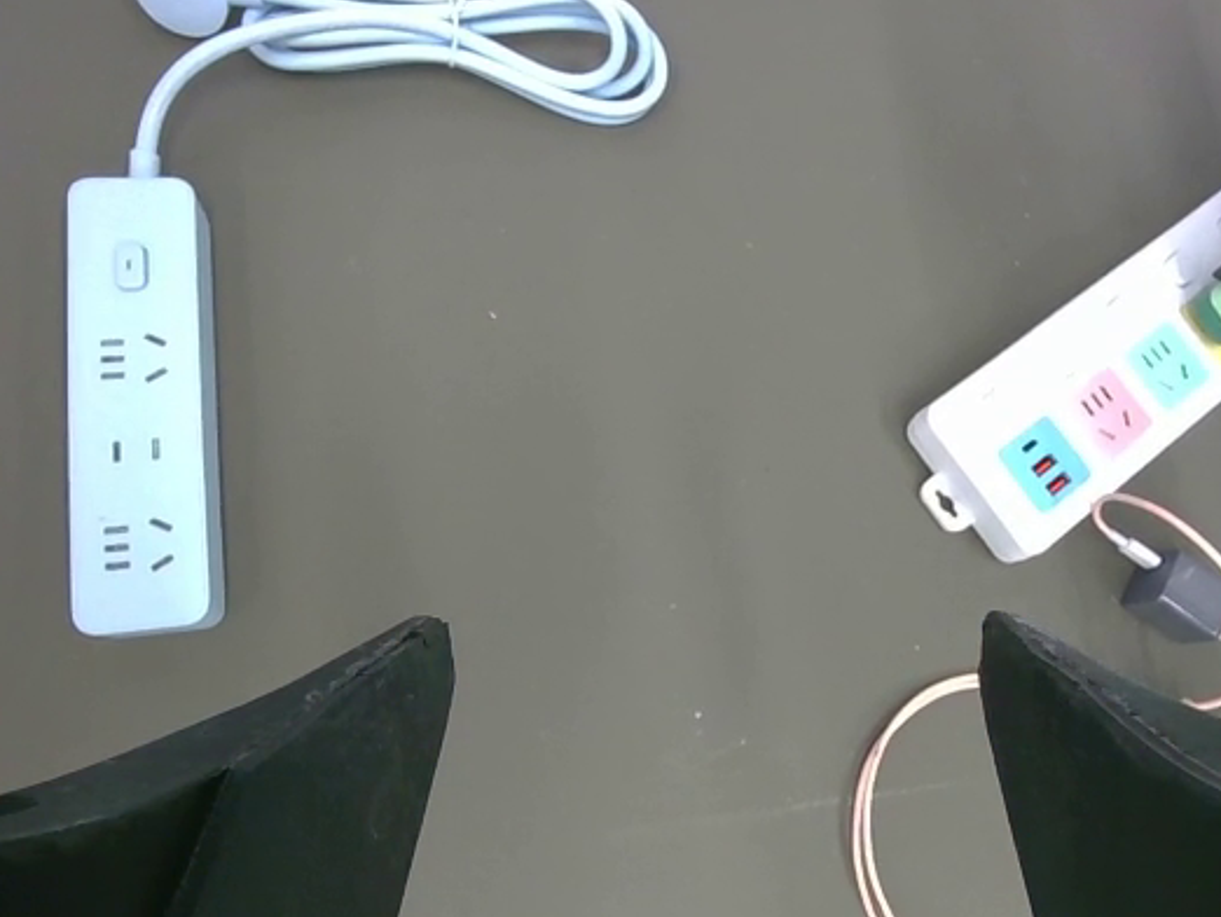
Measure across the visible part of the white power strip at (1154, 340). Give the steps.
True size ≈ 7.7 cm
Opposite edges: (1107, 276), (1207, 412)
Size in the image = √((1207 − 1107)² + (412 − 276)²) = 169 px
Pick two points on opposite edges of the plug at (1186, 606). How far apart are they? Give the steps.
True size ≈ 3.5 cm
Opposite edges: (1169, 634), (1212, 567)
Size in the image = √((1212 − 1169)² + (634 − 567)²) = 80 px
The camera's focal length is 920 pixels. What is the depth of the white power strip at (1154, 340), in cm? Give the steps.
Depth = focal length × true size ÷ size in the image = 920 × 7.7 ÷ 169 = 41.9 cm
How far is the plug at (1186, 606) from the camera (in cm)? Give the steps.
Depth = focal length × true size ÷ size in the image = 920 × 3.5 ÷ 80 = 40.2 cm
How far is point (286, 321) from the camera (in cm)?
37.3
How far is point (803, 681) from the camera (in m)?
0.384
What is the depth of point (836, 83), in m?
0.450
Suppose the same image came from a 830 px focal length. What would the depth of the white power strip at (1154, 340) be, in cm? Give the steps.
Depth = focal length × true size ÷ size in the image = 830 × 7.7 ÷ 169 = 37.8 cm
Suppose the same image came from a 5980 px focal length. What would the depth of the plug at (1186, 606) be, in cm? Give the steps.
Depth = focal length × true size ÷ size in the image = 5980 × 3.5 ÷ 80 = 261.6 cm
